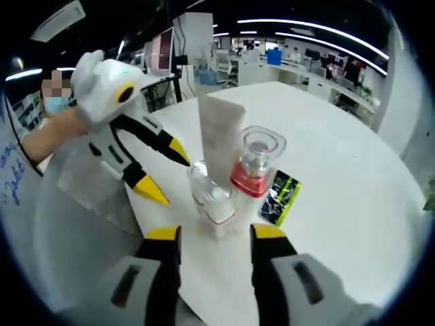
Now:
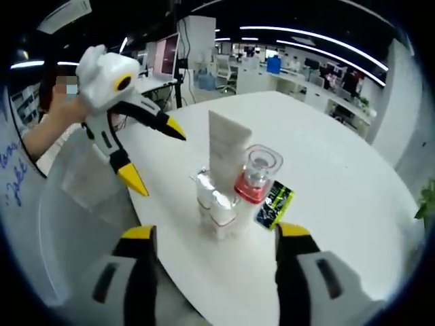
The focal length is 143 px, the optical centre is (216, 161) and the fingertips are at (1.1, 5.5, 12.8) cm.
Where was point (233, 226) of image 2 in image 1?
[232, 223]
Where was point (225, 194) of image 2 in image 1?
[220, 187]
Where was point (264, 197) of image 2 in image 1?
[267, 189]
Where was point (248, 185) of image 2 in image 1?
[246, 174]
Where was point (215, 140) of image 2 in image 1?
[206, 126]
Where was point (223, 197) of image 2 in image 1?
[218, 192]
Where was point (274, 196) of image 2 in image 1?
[280, 188]
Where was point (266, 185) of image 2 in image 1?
[268, 174]
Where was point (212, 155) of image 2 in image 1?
[205, 144]
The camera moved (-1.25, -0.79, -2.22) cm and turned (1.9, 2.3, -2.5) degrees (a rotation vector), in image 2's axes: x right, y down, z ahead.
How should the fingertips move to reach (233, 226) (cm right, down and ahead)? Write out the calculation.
Same point in image 1: (232, 223)
Lens distortion: small
With the camera's turn undone = (232, 223) rotated by (-1.9, -2.3, 2.5) degrees = (224, 229)
Disparity in x = 224 - 233 = -9 px, too small to triangulate
Depth by eye ~ 19.7 cm
Right of the camera ~ 2.5 cm
Down from the camera ~ 9.7 cm
From the fingertips = (right, down, depth) - fingertips = (2.5, 9.7, 19.7) - (1.1, 5.5, 12.8) = (1.4, 4.2, 6.9) cm
Between the fingers? no
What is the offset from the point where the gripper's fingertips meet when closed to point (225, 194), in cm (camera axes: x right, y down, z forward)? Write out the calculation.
Same point in image 1: (220, 187)
Lens distortion: small
With the camera's turn undone = (220, 187) rotated by (-1.9, -2.3, 2.5) degrees = (213, 192)
Disparity in x = 213 - 225 = -12 px
Pixels from centre = 213 - 216 = -3 px
Depth = (focal length * move right - pixels from centre * move ahead) / disparity = (143 * (-1.25) - (-3) * (-2.22)) / (-12) = (-178.75 - 6.66) / (-12) = -185.41 / (-12) = 15.5 cm
Right of the camera = (x - centre x) * depth / focal length = (225 - 216) * 15.5 / 143 = 1.0 cm
Down from the camera = (y - centre y) * depth / focal length = (194 - 161) * 15.5 / 143 = 3.6 cm
From the fingertips = (right, down, depth) - fingertips = (1.0, 3.6, 15.5) - (1.1, 5.5, 12.8) = (-0.1, -1.9, 2.7) cm
Between the fingers? no
